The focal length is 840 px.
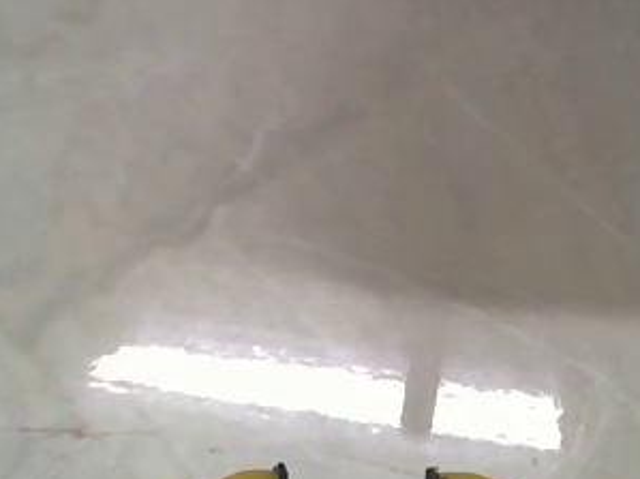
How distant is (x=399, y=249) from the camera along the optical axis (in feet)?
0.374

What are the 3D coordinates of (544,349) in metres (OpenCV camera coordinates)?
(0.031, 0.015, 0.115)

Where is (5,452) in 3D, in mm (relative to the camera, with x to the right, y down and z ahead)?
(-52, 35, 141)

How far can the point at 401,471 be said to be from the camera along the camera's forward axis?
127 millimetres

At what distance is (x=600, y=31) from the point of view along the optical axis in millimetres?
98

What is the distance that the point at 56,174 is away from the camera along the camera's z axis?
0.120 meters

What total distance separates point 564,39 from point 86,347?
3.24 inches

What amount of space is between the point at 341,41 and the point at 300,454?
0.063m

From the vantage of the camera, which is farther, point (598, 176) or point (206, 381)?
point (206, 381)

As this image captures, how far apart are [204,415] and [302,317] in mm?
24

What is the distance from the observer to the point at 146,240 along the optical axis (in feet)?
0.397

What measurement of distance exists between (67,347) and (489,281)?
0.065 metres

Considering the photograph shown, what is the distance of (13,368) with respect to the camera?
0.440ft

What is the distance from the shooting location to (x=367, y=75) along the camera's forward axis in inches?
4.17

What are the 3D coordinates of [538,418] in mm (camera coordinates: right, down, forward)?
(31, 25, 119)

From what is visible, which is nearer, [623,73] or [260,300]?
[623,73]

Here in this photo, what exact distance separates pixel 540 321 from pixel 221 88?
53 mm

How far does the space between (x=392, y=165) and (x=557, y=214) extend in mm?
22

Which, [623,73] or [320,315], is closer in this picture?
[623,73]

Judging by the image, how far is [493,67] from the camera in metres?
0.102

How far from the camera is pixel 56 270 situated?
12.6 cm
